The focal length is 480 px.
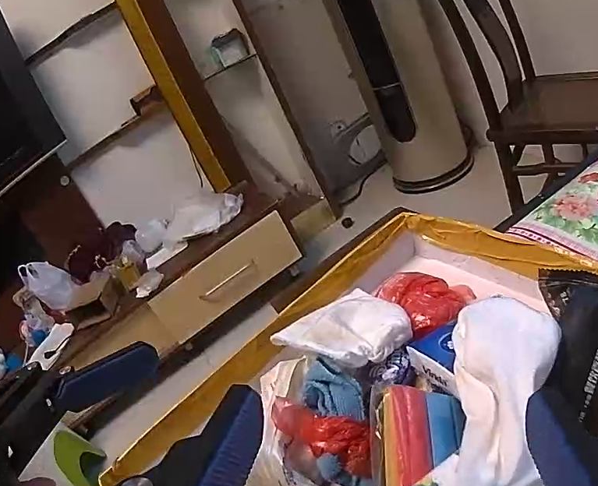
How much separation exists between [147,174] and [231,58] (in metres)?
0.59

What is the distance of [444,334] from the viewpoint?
0.857 feet

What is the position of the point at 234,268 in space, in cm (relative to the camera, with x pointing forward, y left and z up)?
(176.1, 24.0, -9.1)

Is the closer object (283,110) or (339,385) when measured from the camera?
(339,385)

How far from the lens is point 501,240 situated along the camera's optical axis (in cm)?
30.9

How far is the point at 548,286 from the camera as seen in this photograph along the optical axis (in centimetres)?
25.3

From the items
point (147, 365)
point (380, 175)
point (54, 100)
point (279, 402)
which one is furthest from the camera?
point (380, 175)

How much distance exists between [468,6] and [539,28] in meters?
0.56

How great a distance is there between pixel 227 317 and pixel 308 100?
3.326 ft

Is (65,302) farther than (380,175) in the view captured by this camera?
No

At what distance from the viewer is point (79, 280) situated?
1849 millimetres

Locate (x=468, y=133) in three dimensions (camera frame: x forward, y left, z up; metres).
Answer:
(2.147, -0.790, 0.532)

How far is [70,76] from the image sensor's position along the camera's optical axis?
171.9cm

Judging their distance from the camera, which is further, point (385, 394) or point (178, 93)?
point (178, 93)

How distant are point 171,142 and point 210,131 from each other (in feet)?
0.59

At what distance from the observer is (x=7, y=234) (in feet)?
5.71

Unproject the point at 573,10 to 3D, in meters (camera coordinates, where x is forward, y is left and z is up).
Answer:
(1.274, -0.871, 0.803)

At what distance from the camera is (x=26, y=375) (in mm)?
213

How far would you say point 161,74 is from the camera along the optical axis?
181.8cm

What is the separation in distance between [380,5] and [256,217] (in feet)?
3.06

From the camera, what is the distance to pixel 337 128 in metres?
2.21

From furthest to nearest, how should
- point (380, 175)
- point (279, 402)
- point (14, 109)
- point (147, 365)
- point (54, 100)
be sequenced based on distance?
point (380, 175)
point (54, 100)
point (14, 109)
point (279, 402)
point (147, 365)

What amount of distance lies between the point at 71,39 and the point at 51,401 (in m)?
1.91
